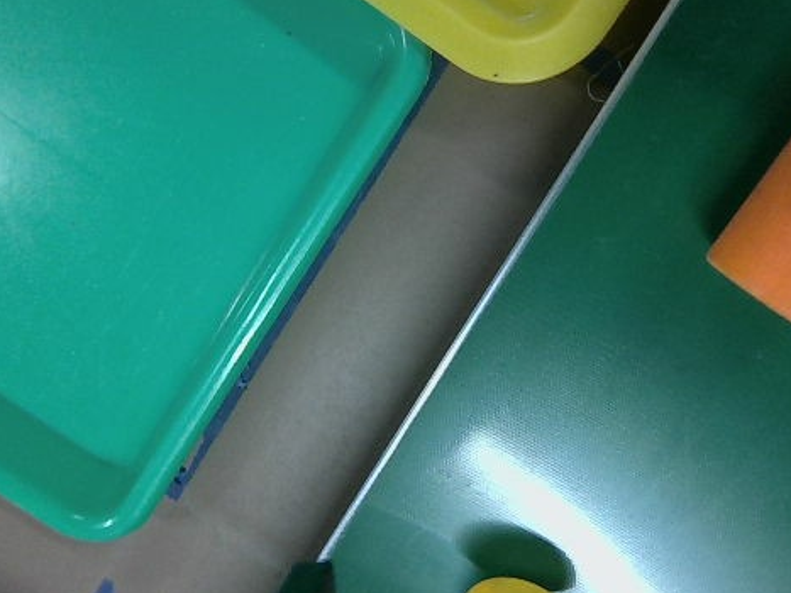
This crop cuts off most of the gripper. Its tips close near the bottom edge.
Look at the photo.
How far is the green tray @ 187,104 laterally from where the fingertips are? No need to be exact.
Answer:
Left by 137 mm
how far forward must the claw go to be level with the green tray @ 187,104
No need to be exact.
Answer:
156 mm
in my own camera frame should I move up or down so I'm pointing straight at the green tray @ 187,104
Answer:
Up
